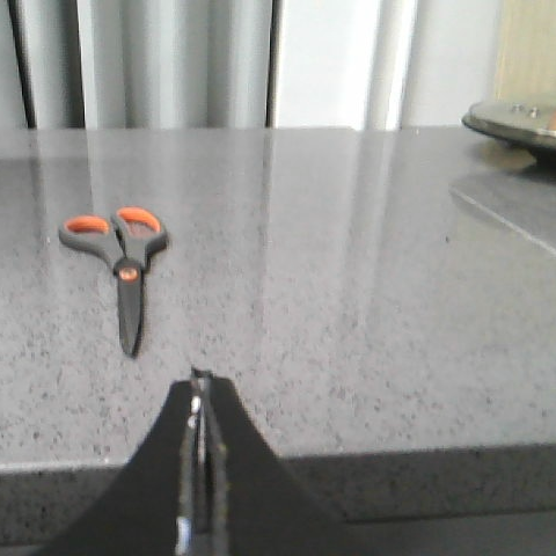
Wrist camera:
The axial distance from the jaws to the scissors at pixel (126, 240) is 29 cm.
To center on the scissors at pixel (126, 240), the arm must translate left.
